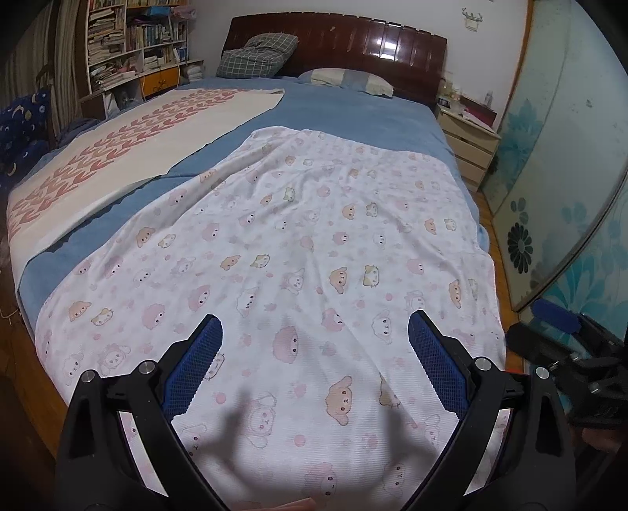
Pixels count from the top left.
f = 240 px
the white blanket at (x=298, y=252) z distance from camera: 12 in
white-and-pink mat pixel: (x=130, y=138)
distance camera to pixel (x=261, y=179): 16 in
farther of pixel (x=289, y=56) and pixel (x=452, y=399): pixel (x=289, y=56)
